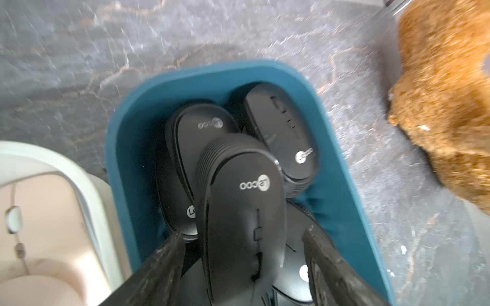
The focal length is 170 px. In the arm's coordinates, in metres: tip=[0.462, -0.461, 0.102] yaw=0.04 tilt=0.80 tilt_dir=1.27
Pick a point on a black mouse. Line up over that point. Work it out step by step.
Black mouse: pixel (244, 202)
Where the gripper would land: (244, 243)
Error right in the image ≈ -0.003 m
Error up in the image ≈ 0.021 m
Image right, in the arm's axes = (cos(yaw), sin(yaw)) = (cos(0.04), sin(0.04)) = (0.999, 0.040)
Image up, in the arm's axes = (-sin(yaw), cos(yaw)) = (-0.040, 0.999)
Move = error right × image right + error up × image up = -0.003 × (0.999, 0.040) + 0.021 × (-0.040, 0.999) = (-0.004, 0.021) m
New position = tip + move = (0.462, -0.461) + (-0.004, 0.021) = (0.458, -0.440) m
Distance to move = √((-0.004)² + 0.021²) = 0.021 m
Already lined up (within 0.02 m)? 0.021 ≥ 0.02, so no
